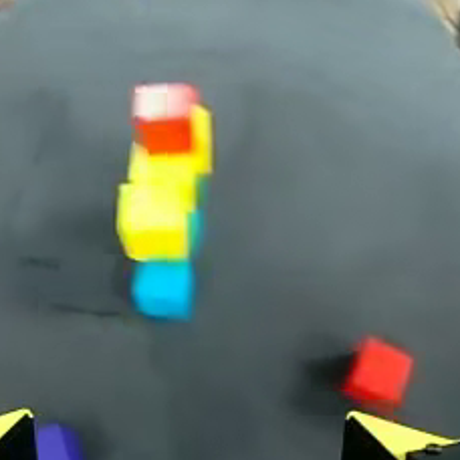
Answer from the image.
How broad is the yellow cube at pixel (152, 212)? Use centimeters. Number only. 3.5
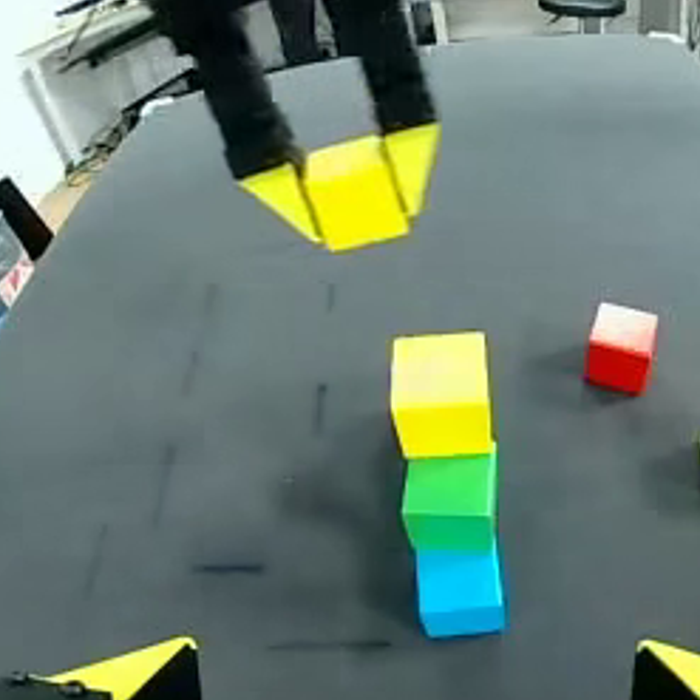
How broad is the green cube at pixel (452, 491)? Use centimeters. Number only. 3.0
